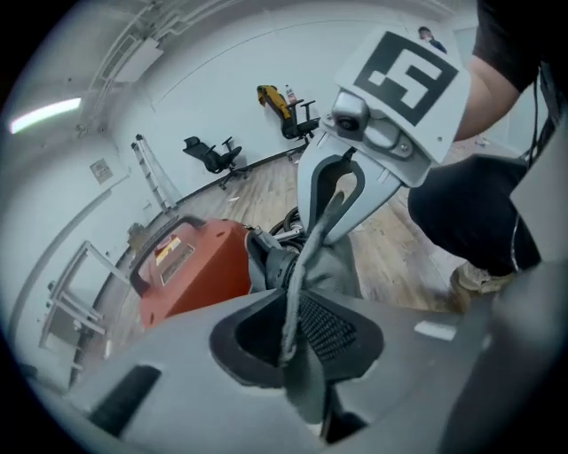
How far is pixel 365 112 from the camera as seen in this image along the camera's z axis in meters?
0.070

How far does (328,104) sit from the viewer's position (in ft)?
5.642

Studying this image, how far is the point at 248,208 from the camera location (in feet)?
4.032

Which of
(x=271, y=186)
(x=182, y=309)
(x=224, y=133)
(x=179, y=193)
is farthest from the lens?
(x=179, y=193)

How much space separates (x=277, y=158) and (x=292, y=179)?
117.7cm

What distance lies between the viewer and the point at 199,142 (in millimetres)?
1976

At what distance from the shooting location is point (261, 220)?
3.287 ft

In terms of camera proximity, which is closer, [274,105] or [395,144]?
[395,144]

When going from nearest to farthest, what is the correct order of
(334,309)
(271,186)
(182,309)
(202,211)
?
1. (334,309)
2. (182,309)
3. (271,186)
4. (202,211)

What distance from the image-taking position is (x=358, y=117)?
0.072m

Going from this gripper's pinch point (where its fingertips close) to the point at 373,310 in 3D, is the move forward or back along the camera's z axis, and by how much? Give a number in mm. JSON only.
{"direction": "back", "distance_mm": 52}

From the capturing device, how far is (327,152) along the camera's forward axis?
0.118 metres

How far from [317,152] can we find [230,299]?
0.180 meters

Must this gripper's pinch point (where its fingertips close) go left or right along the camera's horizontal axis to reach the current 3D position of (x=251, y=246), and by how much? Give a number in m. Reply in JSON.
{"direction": "left", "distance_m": 0.044}

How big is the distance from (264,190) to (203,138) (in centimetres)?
192.0

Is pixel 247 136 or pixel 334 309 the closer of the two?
pixel 334 309

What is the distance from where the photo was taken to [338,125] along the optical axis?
0.290 ft

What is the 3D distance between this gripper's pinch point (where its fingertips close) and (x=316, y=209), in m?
0.079

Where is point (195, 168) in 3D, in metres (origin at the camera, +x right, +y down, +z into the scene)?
(-1.924, -1.200, 2.358)

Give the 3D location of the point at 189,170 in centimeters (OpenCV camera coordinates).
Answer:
(-210.5, -117.3, 238.2)

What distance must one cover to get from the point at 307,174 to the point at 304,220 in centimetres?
5.0

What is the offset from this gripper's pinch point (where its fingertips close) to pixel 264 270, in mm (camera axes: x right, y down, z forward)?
(-33, -2, 34)

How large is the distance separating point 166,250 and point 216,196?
2.054m

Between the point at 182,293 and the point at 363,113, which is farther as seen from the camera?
the point at 182,293

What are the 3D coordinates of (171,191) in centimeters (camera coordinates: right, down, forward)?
(-284.5, -84.0, 263.4)

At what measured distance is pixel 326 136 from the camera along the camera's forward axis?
115mm

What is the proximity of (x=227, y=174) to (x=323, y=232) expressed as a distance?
2625mm
